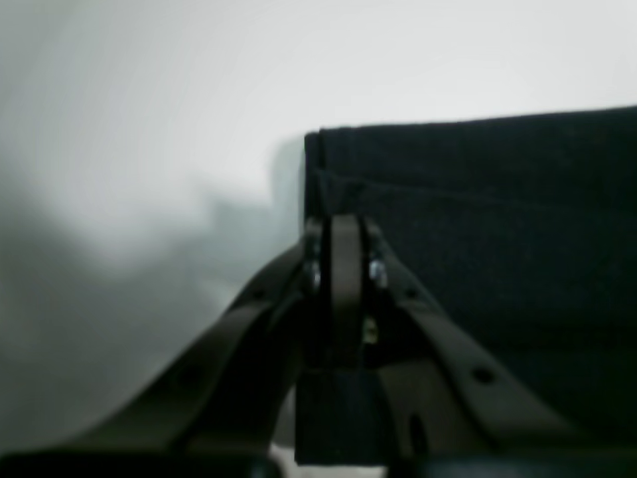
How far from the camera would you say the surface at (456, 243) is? ~169 millimetres
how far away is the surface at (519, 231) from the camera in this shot ~167 millimetres
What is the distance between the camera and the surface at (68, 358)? ~228 millimetres
